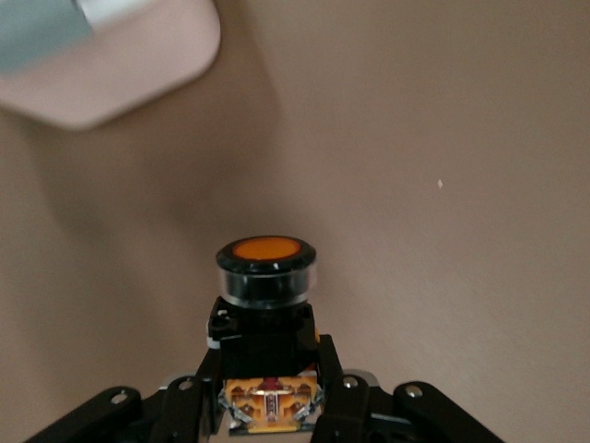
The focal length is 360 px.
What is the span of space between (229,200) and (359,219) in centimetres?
12.3

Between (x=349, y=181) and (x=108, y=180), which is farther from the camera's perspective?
(x=108, y=180)

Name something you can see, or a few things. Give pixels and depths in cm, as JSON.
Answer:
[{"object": "orange switch", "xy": [265, 305], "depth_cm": 11.2}]

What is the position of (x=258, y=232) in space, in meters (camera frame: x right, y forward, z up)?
(-0.036, 0.332, -0.009)

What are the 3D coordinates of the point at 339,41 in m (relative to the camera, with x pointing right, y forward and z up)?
(0.041, 0.341, 0.175)

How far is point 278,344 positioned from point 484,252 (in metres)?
0.261

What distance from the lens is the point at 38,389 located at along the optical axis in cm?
34.0

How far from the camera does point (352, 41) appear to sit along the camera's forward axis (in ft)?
1.115

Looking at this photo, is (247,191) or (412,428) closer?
(412,428)

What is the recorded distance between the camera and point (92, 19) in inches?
8.08

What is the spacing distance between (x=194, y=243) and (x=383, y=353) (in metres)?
0.198

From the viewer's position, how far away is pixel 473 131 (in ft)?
1.052

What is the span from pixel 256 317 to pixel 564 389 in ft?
1.032

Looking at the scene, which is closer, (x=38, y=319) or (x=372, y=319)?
(x=372, y=319)

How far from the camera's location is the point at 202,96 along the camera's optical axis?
350 mm

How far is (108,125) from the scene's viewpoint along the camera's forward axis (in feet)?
1.173

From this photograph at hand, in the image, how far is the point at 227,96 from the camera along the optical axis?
13.68 inches

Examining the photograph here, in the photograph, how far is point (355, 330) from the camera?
315 millimetres
